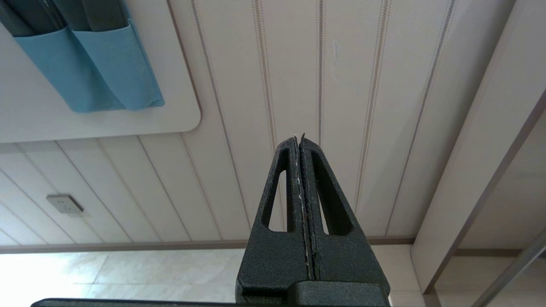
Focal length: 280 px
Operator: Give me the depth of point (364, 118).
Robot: About 691 mm
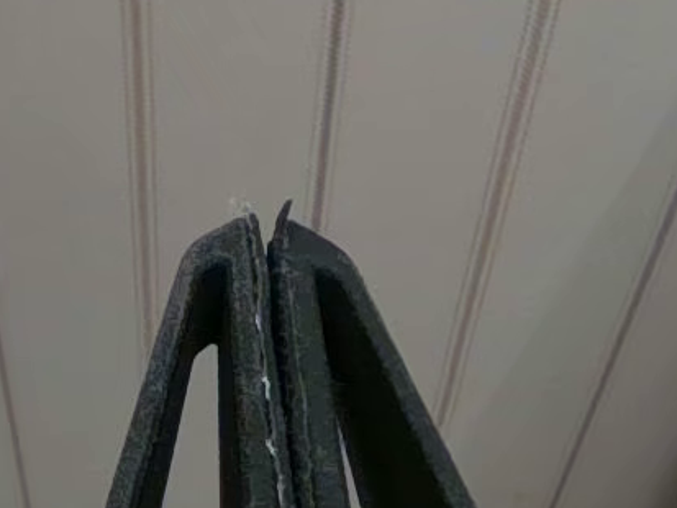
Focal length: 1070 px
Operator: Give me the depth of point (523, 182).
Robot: About 759 mm
